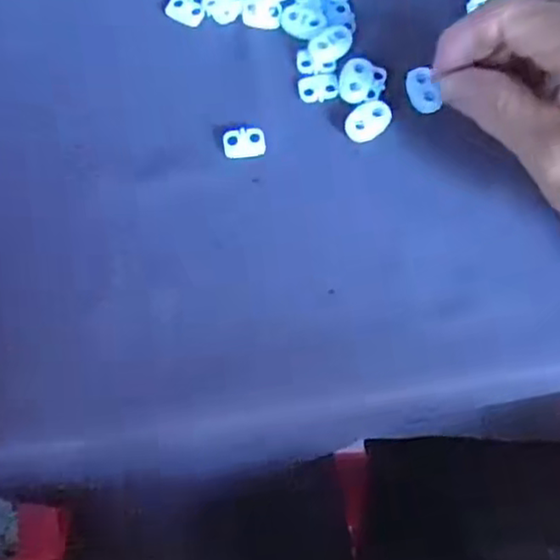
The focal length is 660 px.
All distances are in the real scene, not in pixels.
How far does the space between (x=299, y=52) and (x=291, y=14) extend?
20 millimetres

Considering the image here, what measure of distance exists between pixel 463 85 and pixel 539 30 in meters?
0.036

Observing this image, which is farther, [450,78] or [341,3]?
[341,3]

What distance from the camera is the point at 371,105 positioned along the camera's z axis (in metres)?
0.305

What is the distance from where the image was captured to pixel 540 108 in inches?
9.76

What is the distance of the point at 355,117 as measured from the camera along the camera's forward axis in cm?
30.5

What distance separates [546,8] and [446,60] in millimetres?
43

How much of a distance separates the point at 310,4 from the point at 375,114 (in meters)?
0.065

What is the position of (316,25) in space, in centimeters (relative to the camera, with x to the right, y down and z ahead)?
(1.8, -12.1, 31.6)

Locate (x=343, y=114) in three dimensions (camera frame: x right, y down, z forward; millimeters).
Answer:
(29, -76, 308)

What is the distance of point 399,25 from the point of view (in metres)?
0.324

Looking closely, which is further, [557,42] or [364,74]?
[364,74]

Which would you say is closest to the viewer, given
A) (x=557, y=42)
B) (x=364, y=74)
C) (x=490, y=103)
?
(x=557, y=42)

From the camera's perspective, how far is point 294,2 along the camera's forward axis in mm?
319

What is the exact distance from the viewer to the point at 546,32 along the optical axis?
23.7cm

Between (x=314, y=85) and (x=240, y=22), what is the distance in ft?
0.163

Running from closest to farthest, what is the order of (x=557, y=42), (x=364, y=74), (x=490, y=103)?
(x=557, y=42) < (x=490, y=103) < (x=364, y=74)

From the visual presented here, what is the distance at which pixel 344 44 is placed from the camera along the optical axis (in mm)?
310

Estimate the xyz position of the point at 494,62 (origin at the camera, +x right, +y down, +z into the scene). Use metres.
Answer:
(0.086, -0.088, 0.269)

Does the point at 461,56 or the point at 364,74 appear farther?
the point at 364,74

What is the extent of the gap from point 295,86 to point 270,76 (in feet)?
0.044

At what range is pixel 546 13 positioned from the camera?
0.777ft

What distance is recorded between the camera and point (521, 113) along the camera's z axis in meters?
0.253
